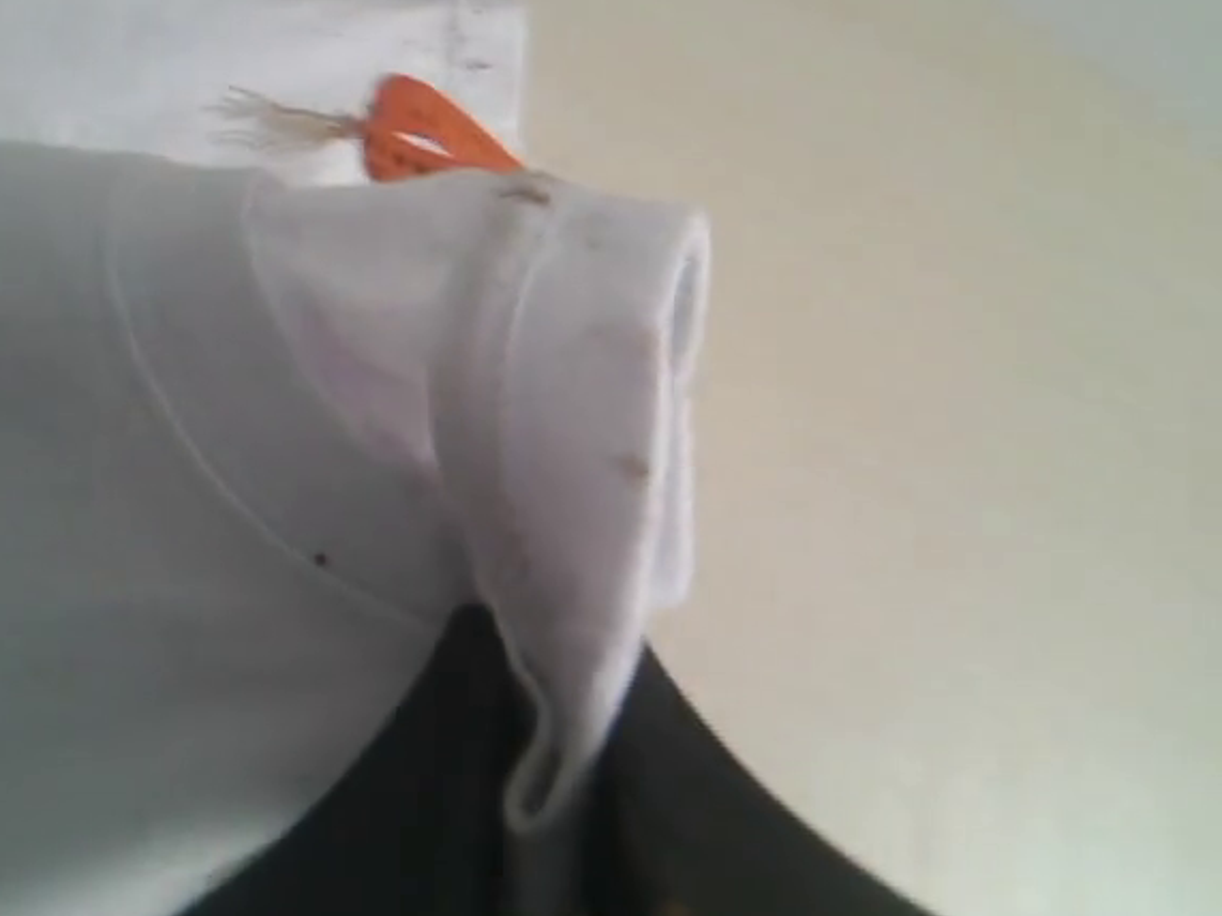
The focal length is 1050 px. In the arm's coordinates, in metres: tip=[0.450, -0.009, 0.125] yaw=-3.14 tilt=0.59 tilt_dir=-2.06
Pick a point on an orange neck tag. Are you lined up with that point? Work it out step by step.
Orange neck tag: at (426, 127)
Spot straight below the gripper: (343, 613)
Gap right in the image ≈ 0.016 m
Gap up in the image ≈ 0.128 m
Image right, in the arm's axes = (cos(yaw), sin(yaw)) = (cos(-3.14), sin(-3.14)) = (-1.000, -0.002)
Image up, in the arm's axes = (-sin(yaw), cos(yaw)) = (0.002, -1.000)
Move = gap right * image right + gap up * image up = 0.016 * (-1.000, -0.002) + 0.128 * (0.002, -1.000) = (-0.016, -0.128) m
Goal = tip + move = (0.450, -0.009) + (-0.016, -0.128) = (0.434, -0.137) m
Distance to move = sqrt((-0.016)^2 + (-0.128)^2) = 0.129 m
Lined up (within 0.02 m)? 0.129 >= 0.02, so no
